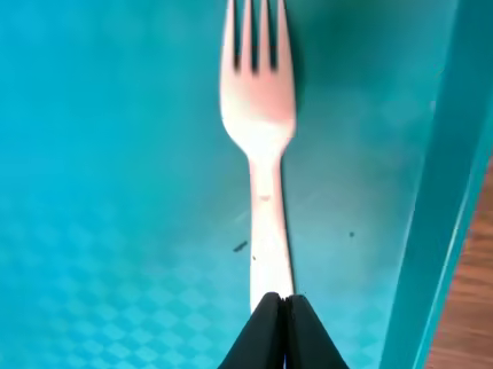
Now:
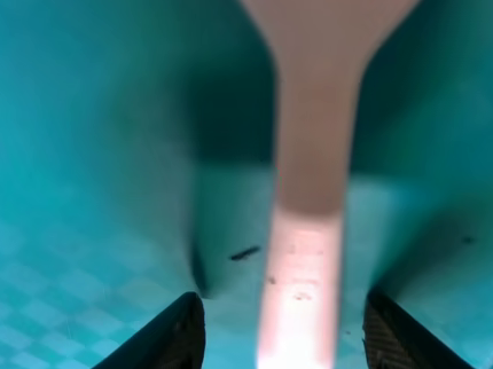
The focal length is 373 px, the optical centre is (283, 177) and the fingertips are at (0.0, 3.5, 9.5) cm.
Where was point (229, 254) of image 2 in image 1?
[233, 248]
